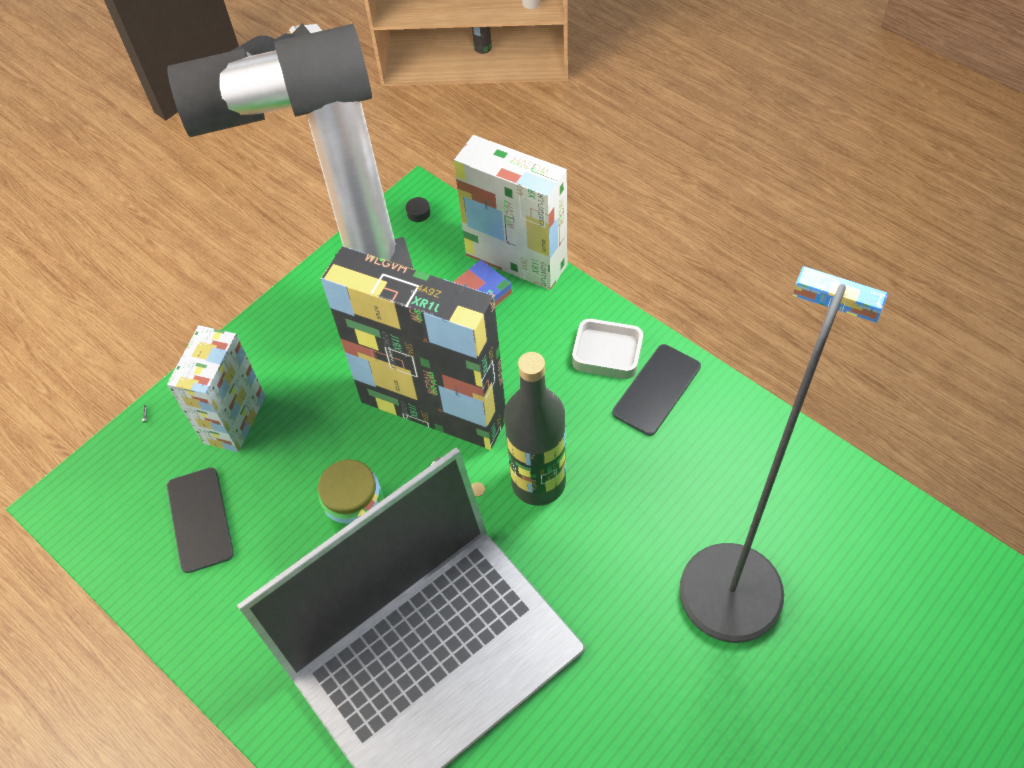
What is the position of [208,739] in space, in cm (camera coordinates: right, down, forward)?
(-60.8, 71.2, 213.0)

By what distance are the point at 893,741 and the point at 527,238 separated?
32.77 inches

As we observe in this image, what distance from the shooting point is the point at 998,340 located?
2538 millimetres

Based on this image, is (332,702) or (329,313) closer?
(332,702)

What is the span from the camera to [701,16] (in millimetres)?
3197

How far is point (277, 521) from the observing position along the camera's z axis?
1.47m

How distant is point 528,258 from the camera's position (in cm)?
161.4

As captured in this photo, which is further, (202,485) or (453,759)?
(202,485)

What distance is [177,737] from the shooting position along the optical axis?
213.5cm

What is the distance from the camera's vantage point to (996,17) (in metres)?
2.86

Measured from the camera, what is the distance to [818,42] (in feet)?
10.21

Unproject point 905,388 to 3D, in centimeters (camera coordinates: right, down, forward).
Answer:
(91.8, 1.0, 248.1)

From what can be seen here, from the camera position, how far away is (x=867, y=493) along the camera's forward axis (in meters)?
1.45

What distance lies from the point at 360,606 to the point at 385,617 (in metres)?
0.05

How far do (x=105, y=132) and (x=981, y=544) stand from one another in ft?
8.57

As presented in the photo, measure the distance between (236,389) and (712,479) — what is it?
2.200ft

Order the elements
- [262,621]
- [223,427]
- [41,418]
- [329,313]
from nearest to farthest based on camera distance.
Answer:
[262,621] → [223,427] → [329,313] → [41,418]
